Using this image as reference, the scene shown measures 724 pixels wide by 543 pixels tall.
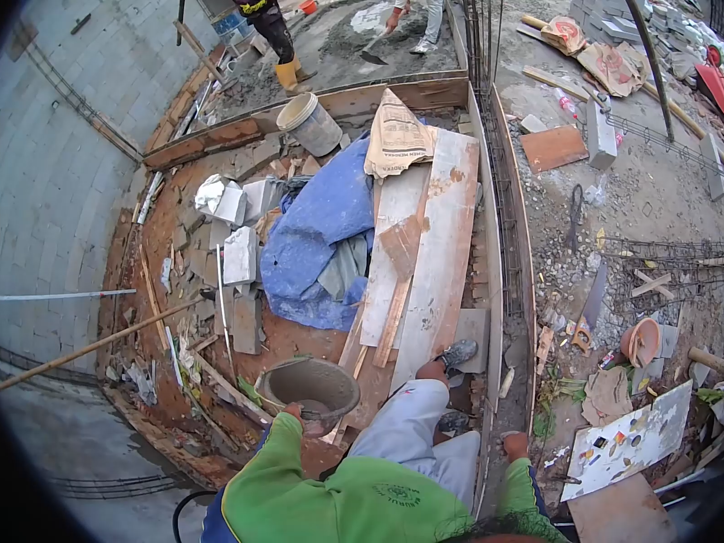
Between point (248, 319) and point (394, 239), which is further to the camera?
point (248, 319)

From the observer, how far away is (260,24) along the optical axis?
137.3cm

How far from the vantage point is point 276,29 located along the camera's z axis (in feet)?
4.732

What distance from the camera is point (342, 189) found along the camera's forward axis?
53.47 inches

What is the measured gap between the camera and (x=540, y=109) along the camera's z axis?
1.362 metres

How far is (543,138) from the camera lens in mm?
1324

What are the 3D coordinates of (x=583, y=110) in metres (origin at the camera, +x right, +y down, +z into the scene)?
(1.573, -1.094, 1.249)

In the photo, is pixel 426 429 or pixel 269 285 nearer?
pixel 426 429

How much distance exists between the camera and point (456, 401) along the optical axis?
1205 mm

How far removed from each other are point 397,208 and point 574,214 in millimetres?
1042

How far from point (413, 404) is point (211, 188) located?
1561 millimetres

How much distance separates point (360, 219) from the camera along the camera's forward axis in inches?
52.27

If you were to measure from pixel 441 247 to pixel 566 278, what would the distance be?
2.419 feet

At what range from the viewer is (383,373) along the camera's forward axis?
1.266 meters

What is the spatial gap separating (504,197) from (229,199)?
154.2cm

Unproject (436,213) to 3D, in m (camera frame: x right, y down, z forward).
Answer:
(0.360, -0.277, 1.284)

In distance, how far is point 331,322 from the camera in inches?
58.95

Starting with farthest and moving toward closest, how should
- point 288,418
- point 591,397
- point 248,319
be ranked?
1. point 248,319
2. point 591,397
3. point 288,418

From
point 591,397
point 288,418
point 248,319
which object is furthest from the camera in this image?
point 248,319

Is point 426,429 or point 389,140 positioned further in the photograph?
point 389,140

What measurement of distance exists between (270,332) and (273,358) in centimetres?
15.8

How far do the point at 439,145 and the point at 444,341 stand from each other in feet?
3.201

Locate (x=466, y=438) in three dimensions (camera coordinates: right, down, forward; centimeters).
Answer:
(30.9, 55.0, 72.7)
